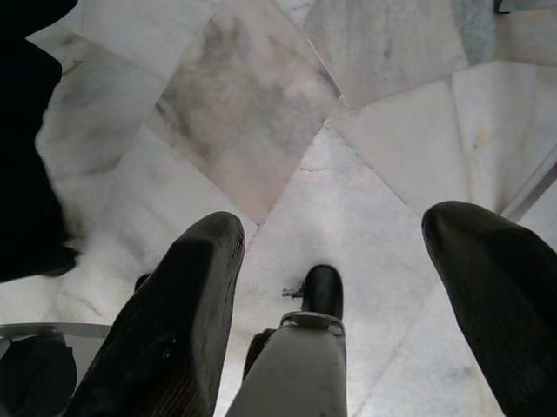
Could you estimate how far point x=33, y=382 is from the camera? Use centimetres. -> 32.4 cm
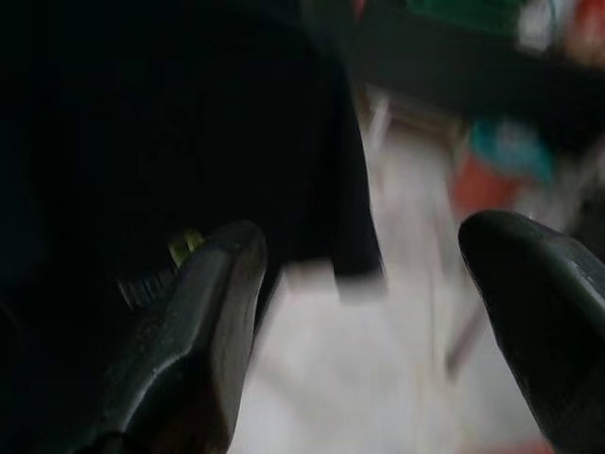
Could you estimate how far point x=343, y=411 is from the camera? Use centimetres. -> 79.3 cm
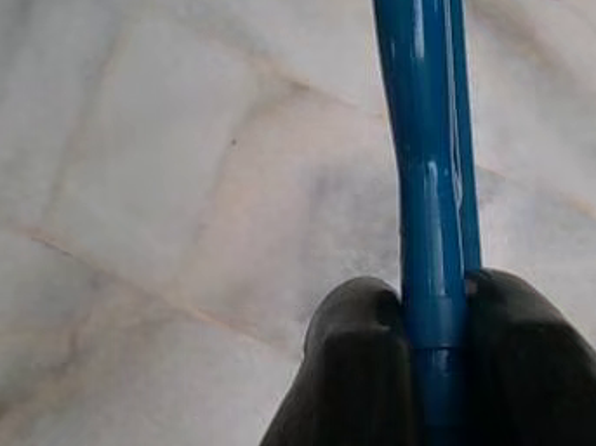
Could you estimate how far point x=46, y=332 is from the camera? Use centimetres. -> 66.2 cm
